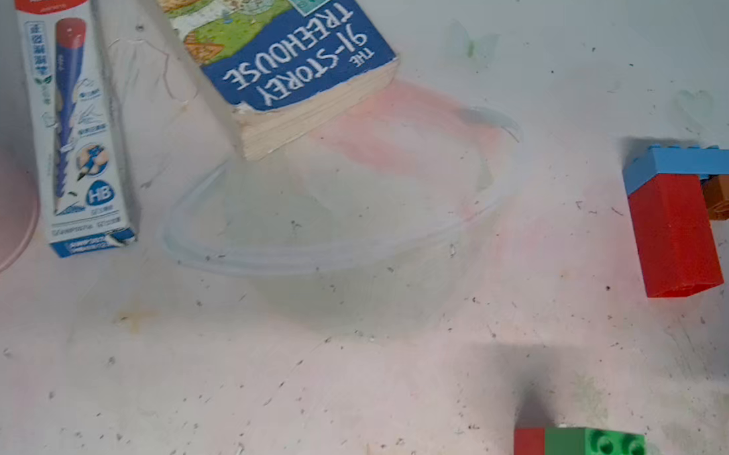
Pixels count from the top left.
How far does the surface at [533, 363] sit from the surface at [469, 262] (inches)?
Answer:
3.1 inches
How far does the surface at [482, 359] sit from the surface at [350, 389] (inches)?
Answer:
3.6 inches
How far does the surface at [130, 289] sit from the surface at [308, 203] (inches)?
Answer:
5.0 inches
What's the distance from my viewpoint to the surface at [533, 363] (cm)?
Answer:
29.4 centimetres
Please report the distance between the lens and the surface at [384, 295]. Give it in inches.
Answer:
11.8 inches
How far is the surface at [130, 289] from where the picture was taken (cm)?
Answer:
28.2 centimetres
